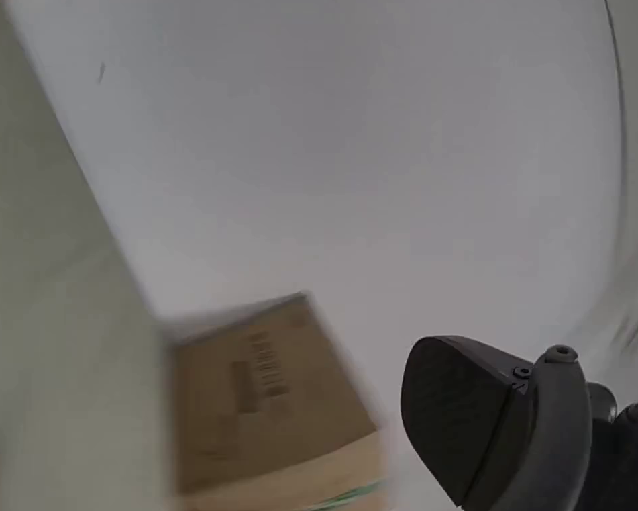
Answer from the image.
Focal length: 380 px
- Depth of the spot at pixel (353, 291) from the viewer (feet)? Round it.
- Around 5 ft.
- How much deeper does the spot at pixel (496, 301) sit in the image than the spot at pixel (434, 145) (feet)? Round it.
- Around 2 ft.
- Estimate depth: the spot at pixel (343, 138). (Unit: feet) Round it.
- Around 4 ft.
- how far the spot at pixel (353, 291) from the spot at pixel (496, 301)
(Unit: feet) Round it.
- Around 3 ft.
